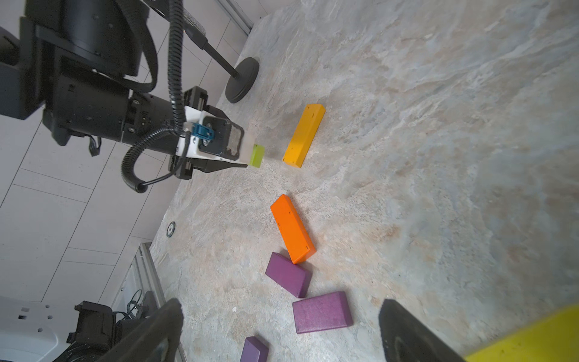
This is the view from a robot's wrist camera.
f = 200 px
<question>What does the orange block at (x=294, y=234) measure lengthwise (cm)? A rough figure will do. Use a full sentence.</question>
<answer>In the real world, the longest dimension of the orange block at (x=294, y=234) is about 9 centimeters.</answer>
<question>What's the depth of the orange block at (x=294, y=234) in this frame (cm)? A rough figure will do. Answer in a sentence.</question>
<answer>The camera's distance to the orange block at (x=294, y=234) comes out to 26 centimeters.</answer>
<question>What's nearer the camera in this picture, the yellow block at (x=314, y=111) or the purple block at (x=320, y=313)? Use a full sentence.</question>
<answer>The nearer to the camera, of the yellow block at (x=314, y=111) and the purple block at (x=320, y=313), is the purple block.</answer>
